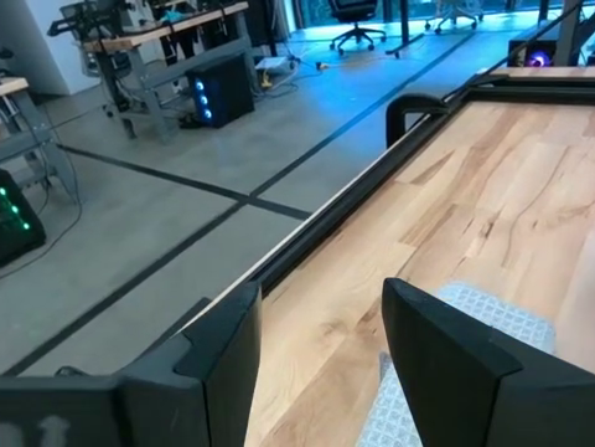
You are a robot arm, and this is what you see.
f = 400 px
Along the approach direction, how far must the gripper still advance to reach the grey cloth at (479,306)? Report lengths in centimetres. Roughly 16.7 cm.
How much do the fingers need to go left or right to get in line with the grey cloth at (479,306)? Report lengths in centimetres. For the grey cloth at (479,306): 13.7 cm right.
